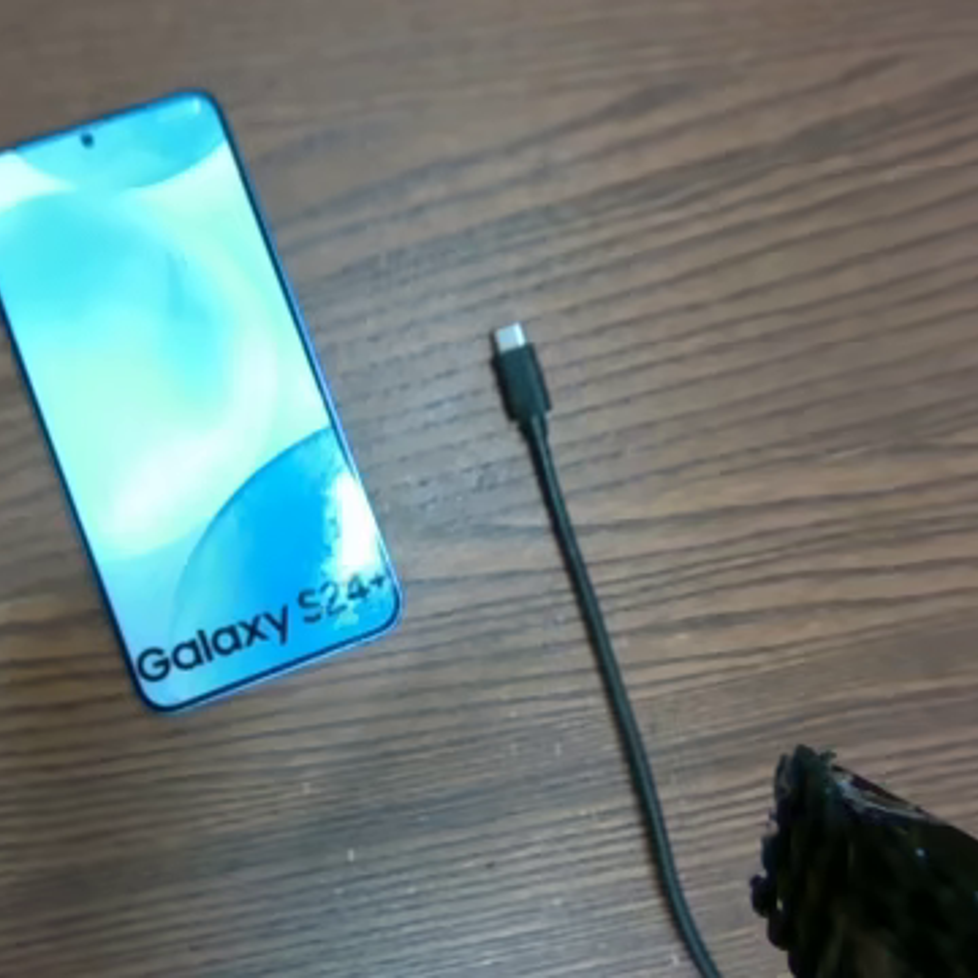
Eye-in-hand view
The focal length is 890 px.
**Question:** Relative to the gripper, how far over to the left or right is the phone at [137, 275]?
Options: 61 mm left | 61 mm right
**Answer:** 61 mm left

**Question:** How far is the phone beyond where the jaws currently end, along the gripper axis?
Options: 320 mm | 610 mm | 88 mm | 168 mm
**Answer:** 168 mm

